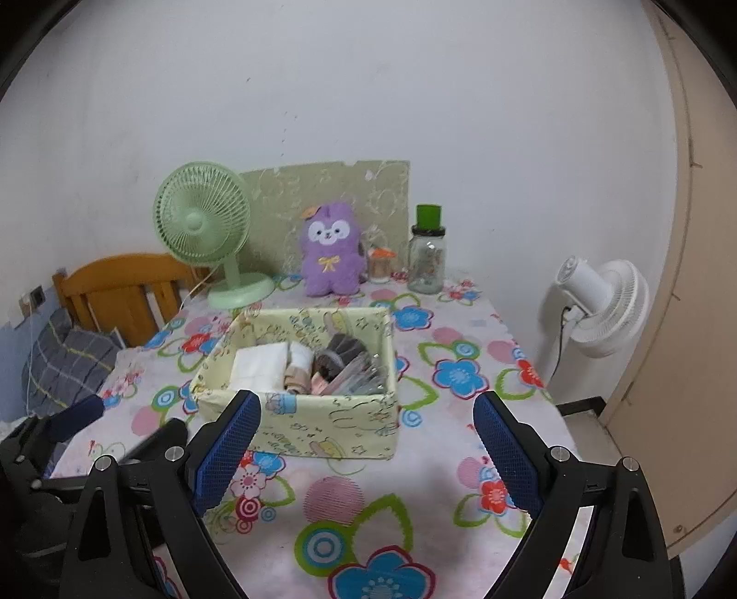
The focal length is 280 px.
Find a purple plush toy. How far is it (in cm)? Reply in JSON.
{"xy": [334, 265], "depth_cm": 58.3}
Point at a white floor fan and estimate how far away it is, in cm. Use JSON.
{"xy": [607, 313], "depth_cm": 52.0}
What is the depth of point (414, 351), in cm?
42.9
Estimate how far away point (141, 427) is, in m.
0.280
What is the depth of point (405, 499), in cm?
22.7
